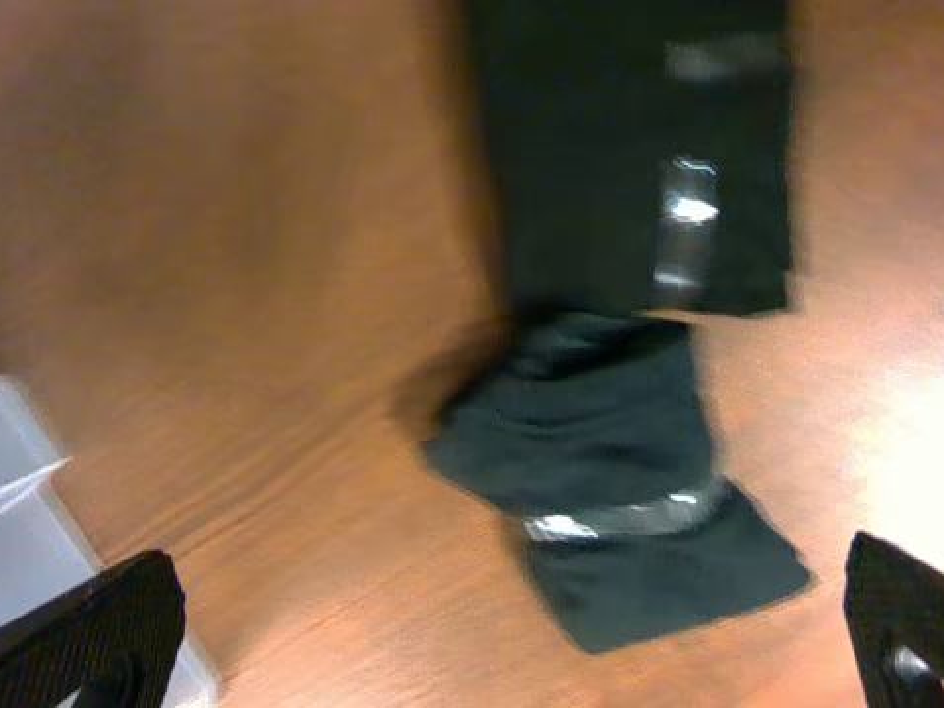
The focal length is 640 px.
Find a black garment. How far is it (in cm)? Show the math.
Position in the image: (610, 95)
Opposite edges: (488, 159), (785, 159)
Apparent span = 785 - 488 = 297 px
Real span ≈ 11.8 cm
Depth = focal length · real span / apparent span = 640 · 11.8 / 297 = 25.4 cm
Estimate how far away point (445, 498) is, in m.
0.328
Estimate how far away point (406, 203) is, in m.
0.313
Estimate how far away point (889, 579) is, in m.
0.080
